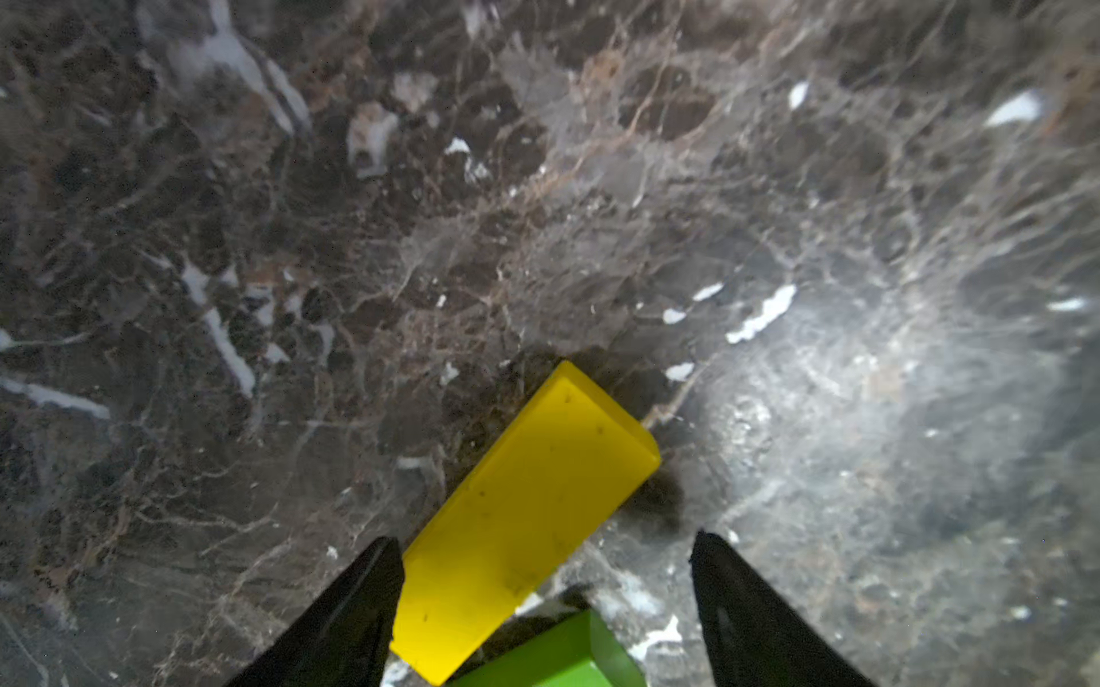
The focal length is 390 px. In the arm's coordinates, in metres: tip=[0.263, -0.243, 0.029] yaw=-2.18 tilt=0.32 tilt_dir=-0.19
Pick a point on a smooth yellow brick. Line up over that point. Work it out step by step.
Smooth yellow brick: pixel (523, 516)
Spot straight below the gripper: (541, 551)
Error right in the picture ~ -0.004 m
Error up in the picture ~ 0.009 m
Picture right, in the arm's axes = (cos(yaw), sin(yaw)) = (cos(-2.18), sin(-2.18)) = (-0.572, -0.820)
Picture up, in the arm's axes = (-sin(yaw), cos(yaw)) = (0.820, -0.572)
Move = error right * picture right + error up * picture up = -0.004 * (-0.572, -0.820) + 0.009 * (0.820, -0.572) = (0.010, -0.002) m
Target = tip + move = (0.263, -0.243) + (0.010, -0.002) = (0.273, -0.245) m
Distance to move = sqrt(0.010**2 + (-0.002)**2) = 0.010 m
Lined up before the move (within 0.02 m)? 0.010 < 0.02, so yes
